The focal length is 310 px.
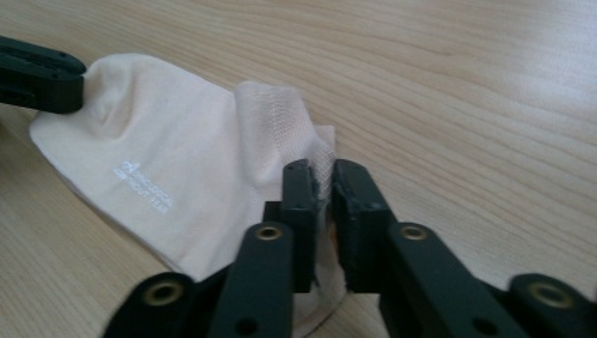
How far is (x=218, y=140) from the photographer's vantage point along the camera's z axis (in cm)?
14.7

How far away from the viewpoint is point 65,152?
0.521 ft

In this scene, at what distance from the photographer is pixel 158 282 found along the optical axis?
0.189 ft

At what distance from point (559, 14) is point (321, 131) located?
0.503ft

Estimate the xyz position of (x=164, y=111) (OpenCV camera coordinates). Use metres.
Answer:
(-0.072, -0.031, 0.165)

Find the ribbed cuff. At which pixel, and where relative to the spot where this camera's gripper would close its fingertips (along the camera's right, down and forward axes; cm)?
(282,120), offset (-1.5, -2.7, 1.7)

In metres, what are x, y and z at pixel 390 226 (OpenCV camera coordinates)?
(0.022, 0.014, 0.074)

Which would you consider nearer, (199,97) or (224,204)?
(224,204)

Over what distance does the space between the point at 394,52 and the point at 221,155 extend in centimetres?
11.5

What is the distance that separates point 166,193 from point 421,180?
0.365 feet

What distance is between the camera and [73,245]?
0.143 m

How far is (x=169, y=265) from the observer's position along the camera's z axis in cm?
11.3

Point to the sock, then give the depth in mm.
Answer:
[161,175], 142 mm

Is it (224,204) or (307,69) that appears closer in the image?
(224,204)

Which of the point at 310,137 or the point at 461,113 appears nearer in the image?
the point at 310,137

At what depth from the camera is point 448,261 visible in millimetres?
60

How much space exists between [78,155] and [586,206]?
23.0 cm

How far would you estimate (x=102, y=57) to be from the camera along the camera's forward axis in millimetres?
221

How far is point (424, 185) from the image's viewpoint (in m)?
0.132
